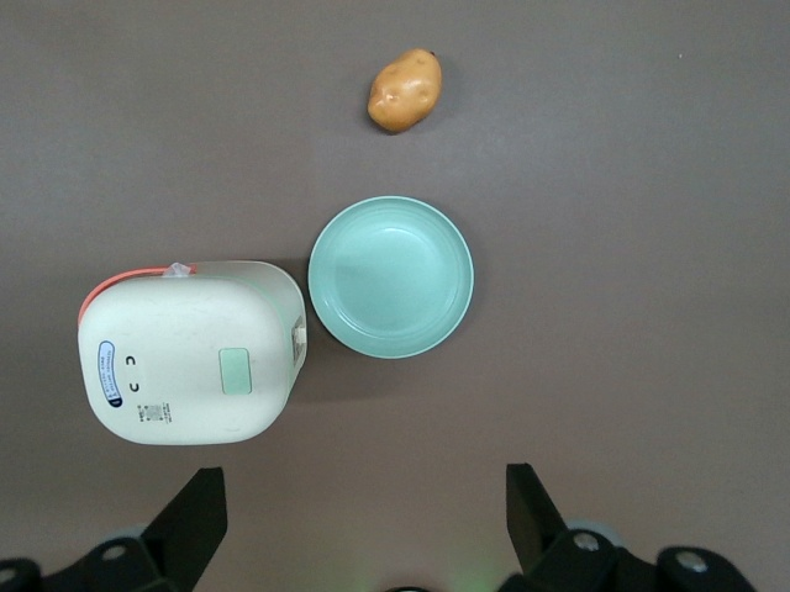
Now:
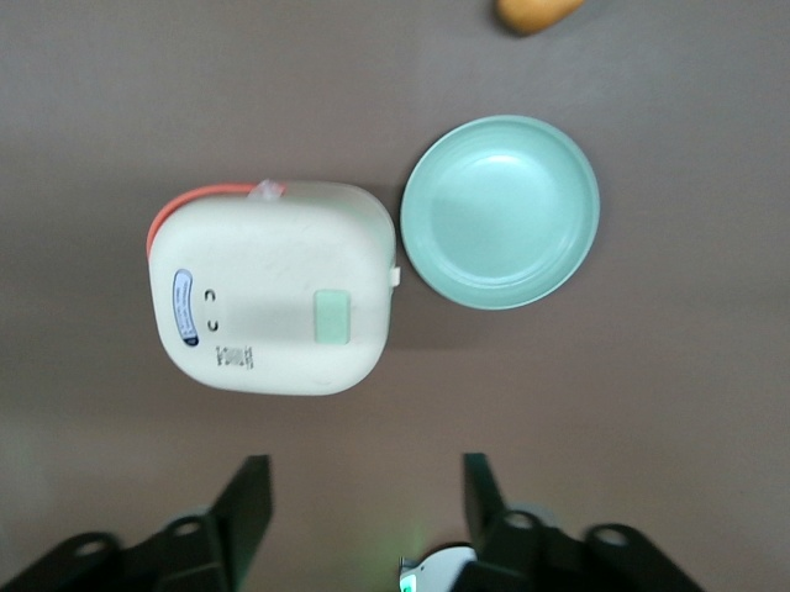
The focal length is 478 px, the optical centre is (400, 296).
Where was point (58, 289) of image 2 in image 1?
[2, 372]
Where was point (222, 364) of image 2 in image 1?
[144, 420]
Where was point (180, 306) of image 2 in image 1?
[105, 372]
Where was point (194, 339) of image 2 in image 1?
[118, 400]
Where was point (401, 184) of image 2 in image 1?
[307, 257]
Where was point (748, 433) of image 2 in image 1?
[640, 451]
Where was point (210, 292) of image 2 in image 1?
[130, 358]
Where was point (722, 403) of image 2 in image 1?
[612, 426]
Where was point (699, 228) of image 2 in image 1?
[562, 275]
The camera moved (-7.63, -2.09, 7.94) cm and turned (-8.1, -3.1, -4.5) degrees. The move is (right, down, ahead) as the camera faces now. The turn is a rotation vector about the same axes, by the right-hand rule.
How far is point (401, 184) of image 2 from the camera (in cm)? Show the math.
Match in image 1: (307, 257)
Lens distortion: small
Corrected for the turn = (307, 257) rotated by (8.1, 3.1, 4.5) degrees = (338, 182)
Shift in x = 338 - 401 = -63 px
Pixels from centre = 338 - 400 = -62 px
Depth = (focal length · move right - pixels from centre · move ahead) / shift = (478 · (-7.63) - (-62) · 7.94) / (-63) = (-3647.14 - (-492.28)) / (-63) = -3154.86 / (-63) = 50.1 cm
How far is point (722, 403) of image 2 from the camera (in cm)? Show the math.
Match in image 1: (612, 426)
Lens distortion: small
Corrected for the turn = (612, 426) rotated by (8.1, 3.1, 4.5) degrees = (628, 375)
Shift in x = 628 - 722 = -94 px
Pixels from centre = 628 - 400 = 228 px
Depth = (focal length · move right - pixels from centre · move ahead) / shift = (478 · (-7.63) - 228 · 7.94) / (-94) = (-3647.14 - 1810.32) / (-94) = -5457.46 / (-94) = 58.1 cm
